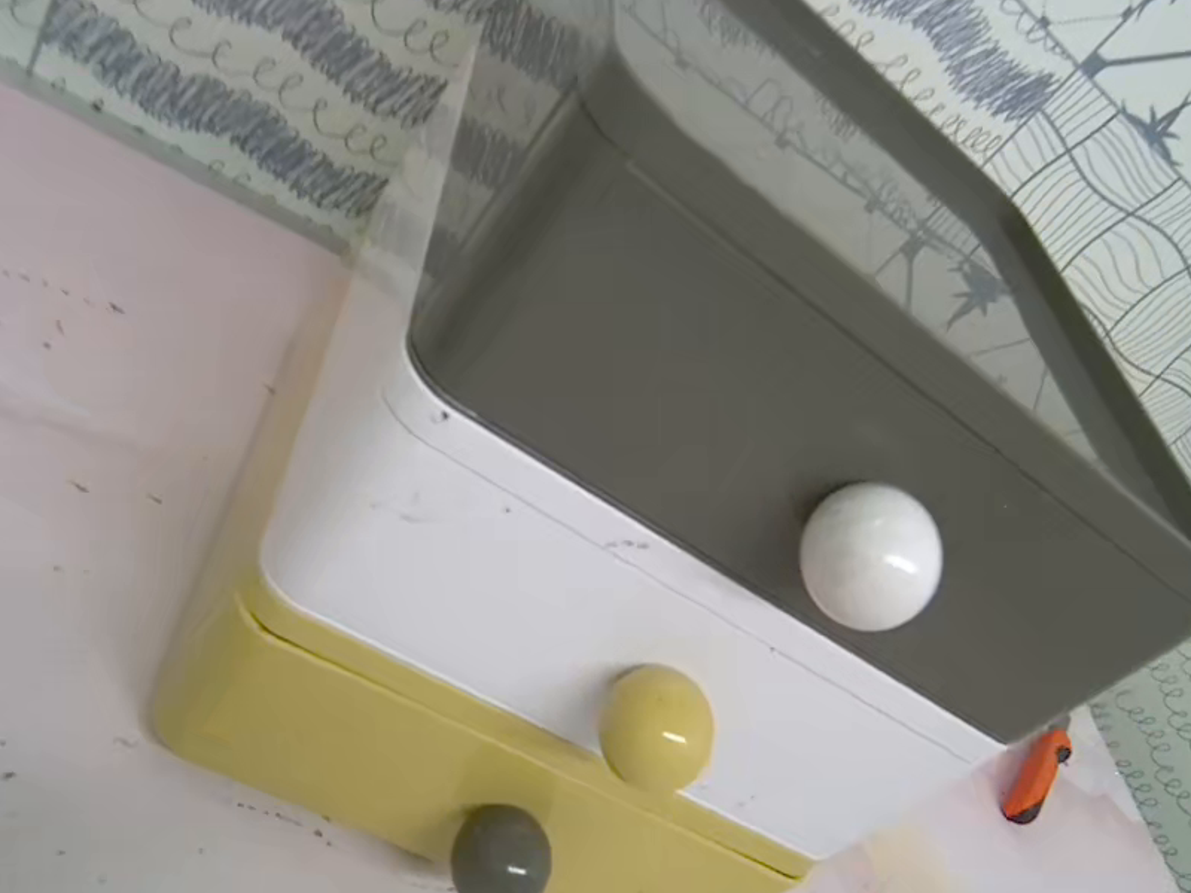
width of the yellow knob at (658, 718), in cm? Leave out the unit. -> 2.8
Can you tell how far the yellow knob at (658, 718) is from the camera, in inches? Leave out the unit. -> 9.4
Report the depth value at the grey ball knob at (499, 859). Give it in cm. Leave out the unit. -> 27.4
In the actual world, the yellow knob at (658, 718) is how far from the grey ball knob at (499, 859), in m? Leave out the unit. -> 0.070
